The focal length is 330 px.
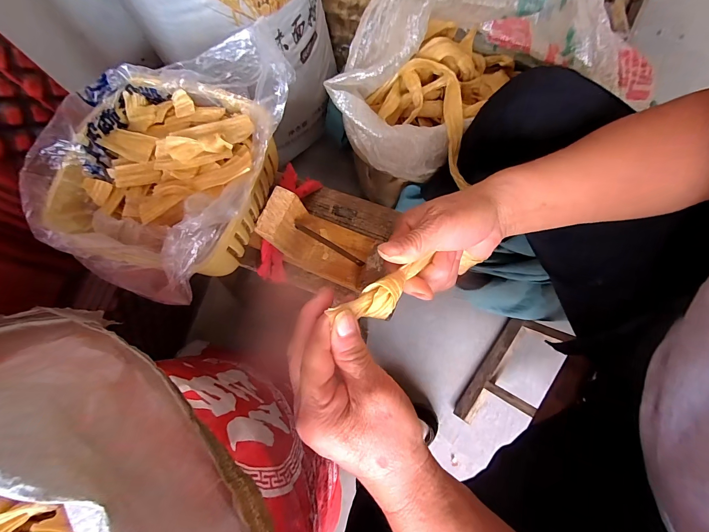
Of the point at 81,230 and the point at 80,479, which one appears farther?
the point at 81,230

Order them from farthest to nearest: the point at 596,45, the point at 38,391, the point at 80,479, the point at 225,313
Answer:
the point at 225,313 > the point at 596,45 > the point at 38,391 > the point at 80,479

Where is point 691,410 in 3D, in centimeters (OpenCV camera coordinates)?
(24.0, 10.3, 23.3)

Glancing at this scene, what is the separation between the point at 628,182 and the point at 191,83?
411mm

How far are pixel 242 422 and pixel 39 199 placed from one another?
26.7cm

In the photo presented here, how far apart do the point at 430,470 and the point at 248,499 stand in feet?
0.392

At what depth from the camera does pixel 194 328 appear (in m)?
0.697

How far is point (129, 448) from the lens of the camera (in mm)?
172

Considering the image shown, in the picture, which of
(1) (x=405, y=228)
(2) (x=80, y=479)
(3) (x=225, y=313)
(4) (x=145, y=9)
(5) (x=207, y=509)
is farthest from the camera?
(3) (x=225, y=313)

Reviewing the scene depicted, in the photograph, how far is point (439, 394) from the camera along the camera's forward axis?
2.225 ft

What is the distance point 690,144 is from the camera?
0.834 ft

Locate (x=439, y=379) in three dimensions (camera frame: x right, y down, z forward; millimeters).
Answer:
(178, 237, 683)

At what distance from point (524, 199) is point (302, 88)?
0.504 meters

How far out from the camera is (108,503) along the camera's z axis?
122mm

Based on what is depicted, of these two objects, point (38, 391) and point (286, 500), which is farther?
point (286, 500)

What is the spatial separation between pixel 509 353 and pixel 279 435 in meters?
0.515

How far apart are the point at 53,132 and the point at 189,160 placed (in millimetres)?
119

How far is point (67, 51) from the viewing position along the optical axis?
1.661 feet

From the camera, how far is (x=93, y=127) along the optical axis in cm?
32.7

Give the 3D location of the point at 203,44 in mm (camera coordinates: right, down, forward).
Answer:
(-222, -327, 481)

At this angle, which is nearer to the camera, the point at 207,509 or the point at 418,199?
the point at 207,509

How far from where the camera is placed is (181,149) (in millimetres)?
295

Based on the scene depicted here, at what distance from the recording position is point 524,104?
325 millimetres
